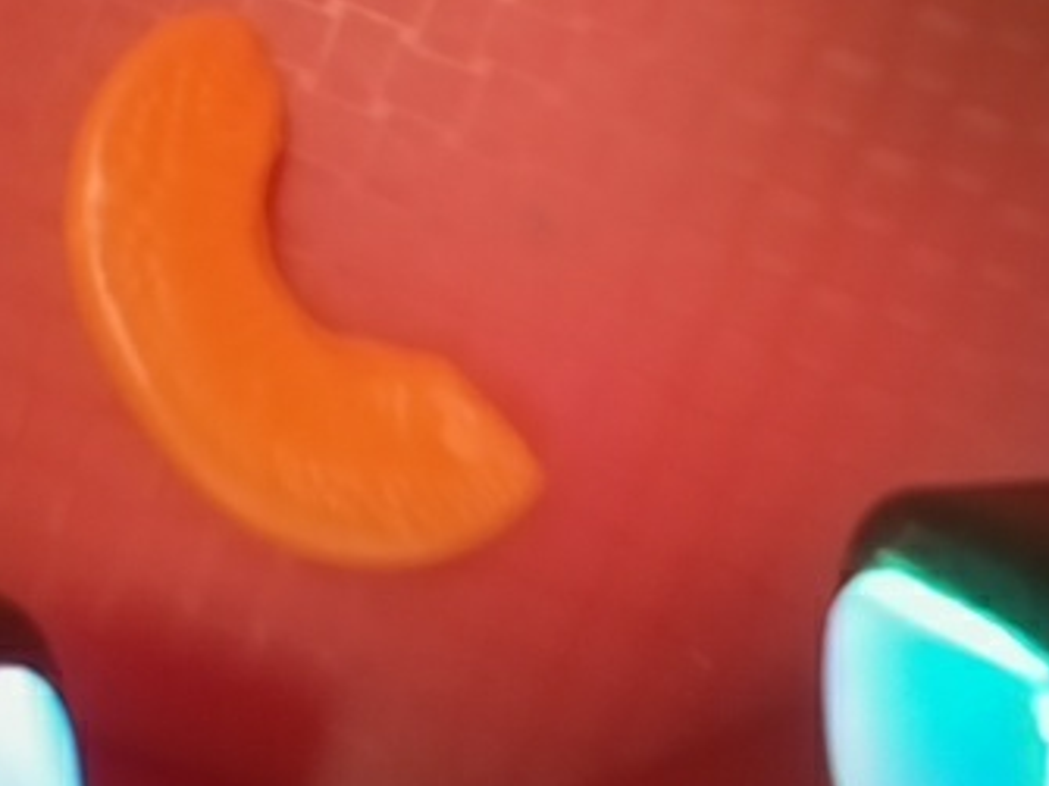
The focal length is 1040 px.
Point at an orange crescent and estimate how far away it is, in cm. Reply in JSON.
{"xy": [270, 317], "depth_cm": 10.2}
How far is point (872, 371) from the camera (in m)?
0.11
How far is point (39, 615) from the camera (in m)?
0.11
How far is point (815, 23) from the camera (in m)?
0.11
